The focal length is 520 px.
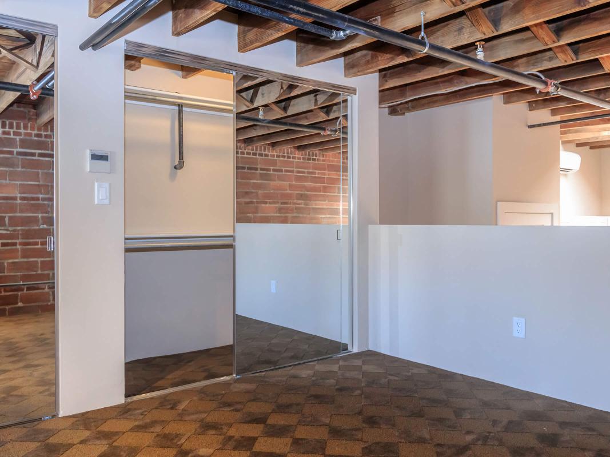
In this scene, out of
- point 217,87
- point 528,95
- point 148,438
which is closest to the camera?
point 148,438

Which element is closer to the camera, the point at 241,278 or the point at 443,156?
the point at 241,278

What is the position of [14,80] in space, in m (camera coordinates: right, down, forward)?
(-1.62, -0.83, 2.87)

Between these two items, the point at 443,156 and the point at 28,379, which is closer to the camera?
the point at 28,379

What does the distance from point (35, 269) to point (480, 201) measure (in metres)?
4.31

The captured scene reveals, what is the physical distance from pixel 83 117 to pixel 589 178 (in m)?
8.01

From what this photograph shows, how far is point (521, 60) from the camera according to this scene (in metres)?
4.24

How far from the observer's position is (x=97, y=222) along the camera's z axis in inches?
122

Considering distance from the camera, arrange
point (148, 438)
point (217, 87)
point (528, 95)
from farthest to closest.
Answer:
point (528, 95), point (217, 87), point (148, 438)

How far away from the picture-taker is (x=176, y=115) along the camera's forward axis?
3.49m

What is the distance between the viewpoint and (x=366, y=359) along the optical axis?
168 inches

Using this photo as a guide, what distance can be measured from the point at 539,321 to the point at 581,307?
29 centimetres

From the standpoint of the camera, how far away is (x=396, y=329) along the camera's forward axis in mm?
4375

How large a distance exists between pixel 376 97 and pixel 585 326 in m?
2.55

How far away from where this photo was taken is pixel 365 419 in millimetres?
2998

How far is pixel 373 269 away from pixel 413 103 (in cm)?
204

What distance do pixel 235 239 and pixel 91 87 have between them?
1388mm

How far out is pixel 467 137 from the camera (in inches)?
223

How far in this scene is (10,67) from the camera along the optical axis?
2.86m

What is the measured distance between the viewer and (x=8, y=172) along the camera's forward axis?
2.86 m

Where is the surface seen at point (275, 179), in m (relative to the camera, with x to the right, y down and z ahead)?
(-0.23, -0.38, 4.05)

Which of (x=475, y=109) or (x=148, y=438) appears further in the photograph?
(x=475, y=109)

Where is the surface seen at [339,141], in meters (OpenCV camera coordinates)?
(0.30, -0.75, 4.49)
